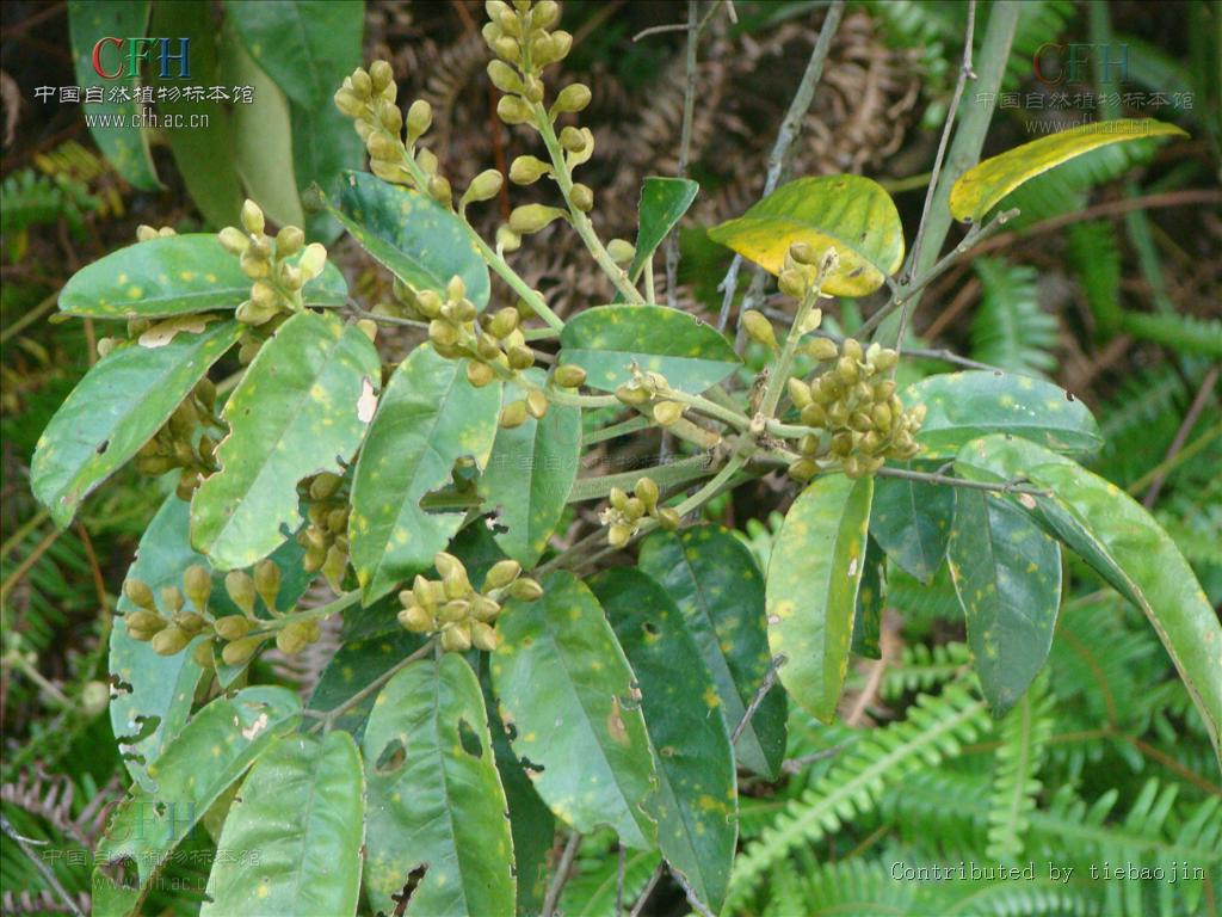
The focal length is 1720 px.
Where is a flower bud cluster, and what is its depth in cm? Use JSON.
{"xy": [463, 603], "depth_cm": 46.2}
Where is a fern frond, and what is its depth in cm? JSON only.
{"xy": [864, 779], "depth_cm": 73.3}
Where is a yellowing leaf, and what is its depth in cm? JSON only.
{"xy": [1038, 161], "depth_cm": 50.0}
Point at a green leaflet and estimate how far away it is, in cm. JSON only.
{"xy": [174, 282], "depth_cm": 47.3}
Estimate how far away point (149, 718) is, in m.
0.515
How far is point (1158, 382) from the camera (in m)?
0.961
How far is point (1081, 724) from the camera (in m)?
0.831
